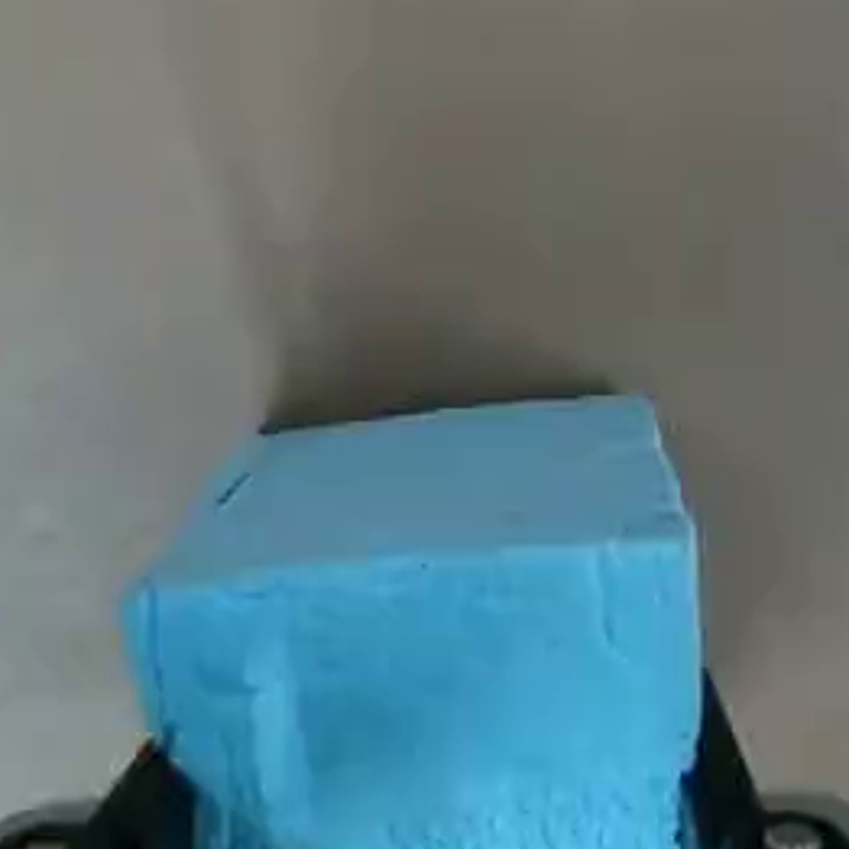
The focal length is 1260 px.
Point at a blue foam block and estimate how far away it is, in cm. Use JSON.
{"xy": [413, 636], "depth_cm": 12.2}
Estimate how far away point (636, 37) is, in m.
0.176
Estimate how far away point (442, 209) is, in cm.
17.9
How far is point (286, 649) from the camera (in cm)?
12.2
